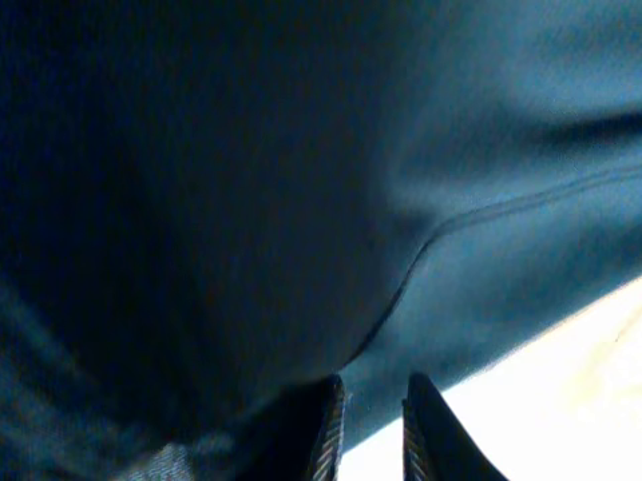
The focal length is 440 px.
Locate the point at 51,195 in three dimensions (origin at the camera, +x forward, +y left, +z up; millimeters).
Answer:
(82, 47, 8)

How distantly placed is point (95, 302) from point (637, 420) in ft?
0.697

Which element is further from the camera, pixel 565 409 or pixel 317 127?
pixel 565 409

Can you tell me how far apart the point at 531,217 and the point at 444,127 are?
40mm

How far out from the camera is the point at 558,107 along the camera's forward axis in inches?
3.86

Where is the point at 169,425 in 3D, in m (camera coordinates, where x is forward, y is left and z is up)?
(0.111, 0.037, -0.046)

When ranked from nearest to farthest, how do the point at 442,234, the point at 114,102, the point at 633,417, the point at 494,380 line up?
the point at 114,102, the point at 442,234, the point at 494,380, the point at 633,417

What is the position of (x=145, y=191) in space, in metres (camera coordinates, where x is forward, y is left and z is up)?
(0.085, 0.033, 0.009)

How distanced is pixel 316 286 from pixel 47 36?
6.8cm

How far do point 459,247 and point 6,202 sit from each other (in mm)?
96

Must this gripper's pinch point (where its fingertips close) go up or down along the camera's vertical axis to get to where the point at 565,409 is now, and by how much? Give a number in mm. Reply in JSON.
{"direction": "down", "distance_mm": 31}

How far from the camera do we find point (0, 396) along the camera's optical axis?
9.6 cm

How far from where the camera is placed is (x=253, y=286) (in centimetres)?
10.0

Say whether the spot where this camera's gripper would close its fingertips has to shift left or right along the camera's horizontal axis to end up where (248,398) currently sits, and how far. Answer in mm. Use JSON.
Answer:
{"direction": "left", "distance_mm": 28}

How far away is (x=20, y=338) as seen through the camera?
3.61 inches

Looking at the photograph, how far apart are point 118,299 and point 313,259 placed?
0.041 m

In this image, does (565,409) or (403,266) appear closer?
(403,266)

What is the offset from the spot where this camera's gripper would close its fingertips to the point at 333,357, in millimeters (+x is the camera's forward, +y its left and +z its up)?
(20, 6, 3)

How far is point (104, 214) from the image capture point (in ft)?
0.280

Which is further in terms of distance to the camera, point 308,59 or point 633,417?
point 633,417

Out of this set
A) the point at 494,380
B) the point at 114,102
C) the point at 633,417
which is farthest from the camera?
the point at 633,417

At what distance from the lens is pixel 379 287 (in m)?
0.109

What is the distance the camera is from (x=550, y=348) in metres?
0.139

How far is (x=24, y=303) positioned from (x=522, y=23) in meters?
0.114

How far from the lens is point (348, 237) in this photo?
0.329 feet

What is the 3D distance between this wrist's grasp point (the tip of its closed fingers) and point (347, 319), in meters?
0.021

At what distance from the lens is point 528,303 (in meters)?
0.127
